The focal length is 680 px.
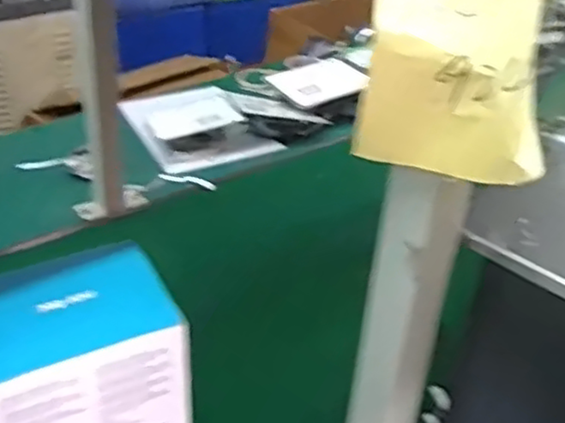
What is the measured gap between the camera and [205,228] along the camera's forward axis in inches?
47.31

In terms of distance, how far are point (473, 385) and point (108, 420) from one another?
0.391 metres

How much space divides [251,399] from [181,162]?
0.440m

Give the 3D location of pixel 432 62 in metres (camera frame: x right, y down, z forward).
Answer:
(0.079, -0.081, 0.375)

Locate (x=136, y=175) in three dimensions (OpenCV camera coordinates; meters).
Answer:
(-0.277, -0.070, 1.257)

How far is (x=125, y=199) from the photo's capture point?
0.997 metres

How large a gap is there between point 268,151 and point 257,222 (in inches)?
5.00

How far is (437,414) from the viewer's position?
28.96 inches

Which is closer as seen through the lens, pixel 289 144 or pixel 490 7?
pixel 490 7

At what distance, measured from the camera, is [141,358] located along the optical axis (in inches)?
19.80

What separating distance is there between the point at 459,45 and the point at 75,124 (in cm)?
92.1

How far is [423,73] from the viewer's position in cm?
38.0

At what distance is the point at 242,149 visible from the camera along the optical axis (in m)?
1.210

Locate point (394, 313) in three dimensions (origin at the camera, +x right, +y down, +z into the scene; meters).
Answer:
(0.080, 0.075, 0.524)

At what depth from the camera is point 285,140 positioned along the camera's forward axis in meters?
1.211

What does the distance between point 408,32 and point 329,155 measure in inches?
33.71

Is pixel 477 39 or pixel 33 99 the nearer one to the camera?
pixel 477 39

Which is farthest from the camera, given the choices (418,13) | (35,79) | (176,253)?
(35,79)

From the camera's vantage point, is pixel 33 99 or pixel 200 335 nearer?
pixel 200 335

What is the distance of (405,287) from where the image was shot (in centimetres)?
50.8

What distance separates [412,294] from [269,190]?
72.9 centimetres

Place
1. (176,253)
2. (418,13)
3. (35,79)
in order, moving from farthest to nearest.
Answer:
(35,79) → (176,253) → (418,13)

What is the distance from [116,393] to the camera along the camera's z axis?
0.507m
